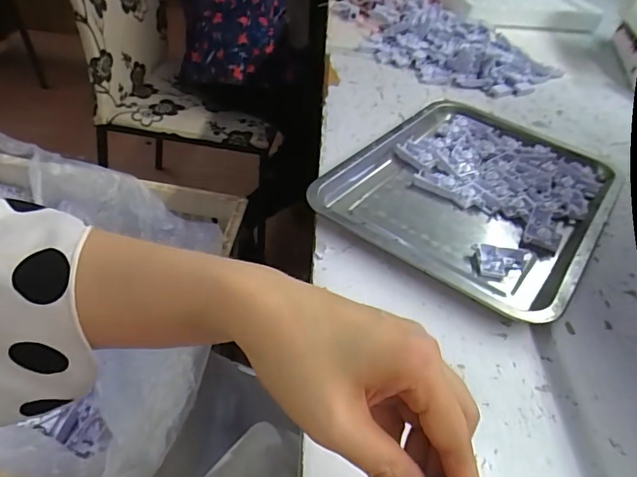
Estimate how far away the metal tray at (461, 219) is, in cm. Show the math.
Edges: (312, 182), (566, 308)
Real span ≈ 32.2 cm
Apparent span = √((566 − 312)² + (308 − 182)²) = 284 px
Focal length ≈ 480 px
Depth = focal length × real span ÷ apparent span = 480 × 32.2 ÷ 284 = 54.4 cm
